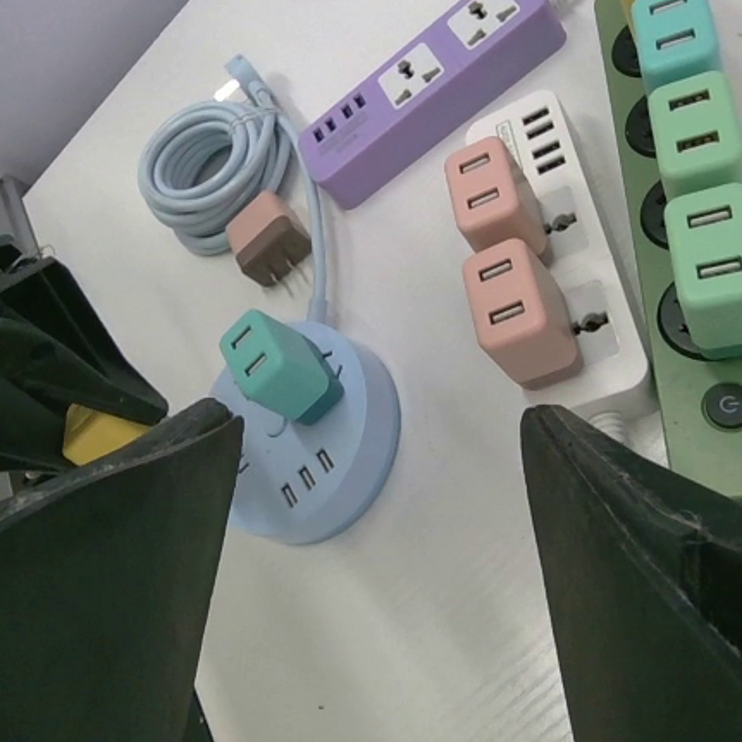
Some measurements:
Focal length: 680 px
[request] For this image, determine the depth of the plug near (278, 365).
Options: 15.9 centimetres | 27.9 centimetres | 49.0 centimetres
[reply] 27.9 centimetres
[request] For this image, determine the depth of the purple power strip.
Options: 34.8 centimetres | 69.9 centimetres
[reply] 34.8 centimetres
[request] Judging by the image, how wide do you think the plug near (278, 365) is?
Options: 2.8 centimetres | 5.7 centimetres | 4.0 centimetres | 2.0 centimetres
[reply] 5.7 centimetres
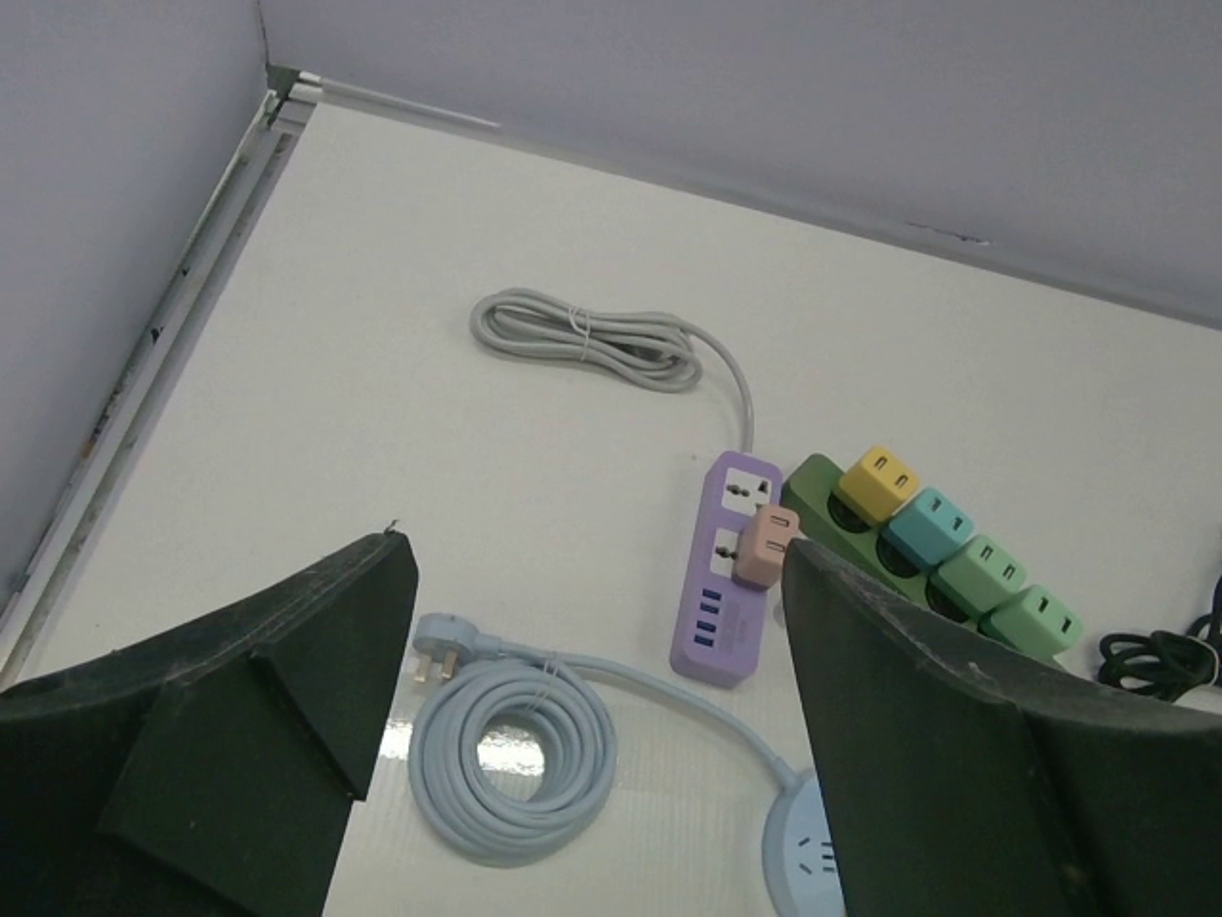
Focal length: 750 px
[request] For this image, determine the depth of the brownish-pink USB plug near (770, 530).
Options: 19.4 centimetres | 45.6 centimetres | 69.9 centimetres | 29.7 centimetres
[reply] 45.6 centimetres
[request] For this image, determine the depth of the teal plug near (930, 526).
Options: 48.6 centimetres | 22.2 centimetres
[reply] 48.6 centimetres
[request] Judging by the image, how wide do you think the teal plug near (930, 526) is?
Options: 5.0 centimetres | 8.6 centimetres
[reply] 5.0 centimetres
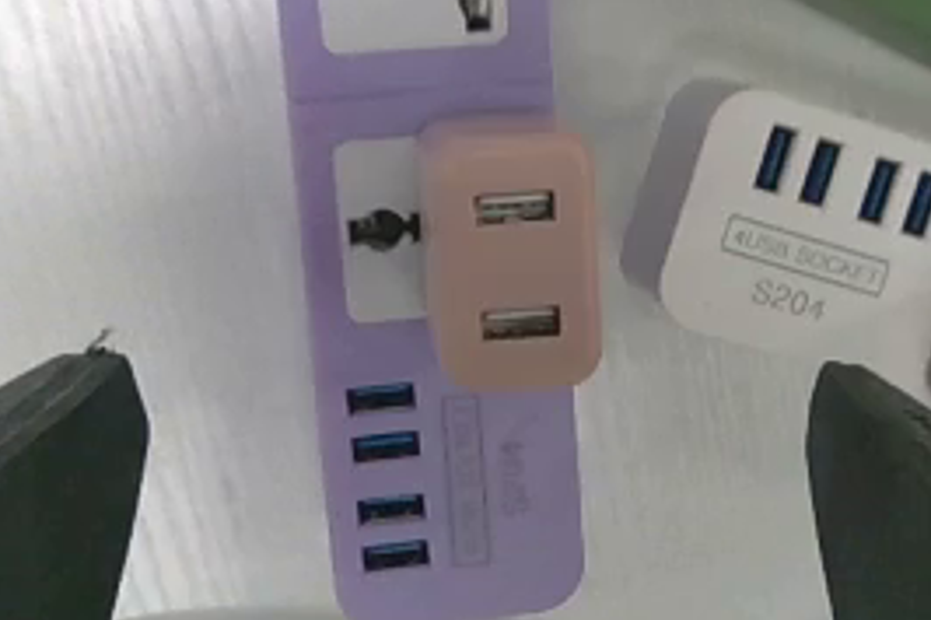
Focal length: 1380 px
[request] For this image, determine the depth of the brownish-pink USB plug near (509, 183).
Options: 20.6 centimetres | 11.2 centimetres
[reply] 20.6 centimetres
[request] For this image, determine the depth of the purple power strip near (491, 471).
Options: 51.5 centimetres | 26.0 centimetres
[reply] 26.0 centimetres
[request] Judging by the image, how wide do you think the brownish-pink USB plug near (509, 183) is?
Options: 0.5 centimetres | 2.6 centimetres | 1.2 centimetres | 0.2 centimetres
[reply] 2.6 centimetres
